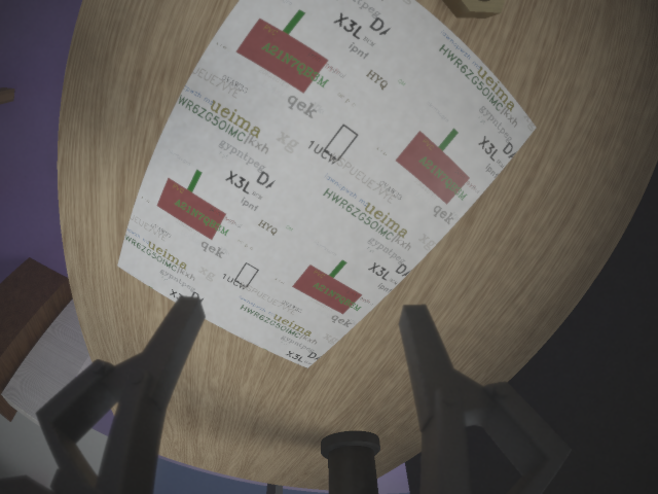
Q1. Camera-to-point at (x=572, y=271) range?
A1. 0.233 m.

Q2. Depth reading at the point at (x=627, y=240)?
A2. 0.310 m.

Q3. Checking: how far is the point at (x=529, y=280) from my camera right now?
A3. 0.236 m.

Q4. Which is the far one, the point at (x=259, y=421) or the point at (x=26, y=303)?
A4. The point at (x=26, y=303).

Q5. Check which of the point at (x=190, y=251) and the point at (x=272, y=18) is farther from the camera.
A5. The point at (x=190, y=251).

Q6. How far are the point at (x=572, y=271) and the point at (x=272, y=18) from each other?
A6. 0.342 m.

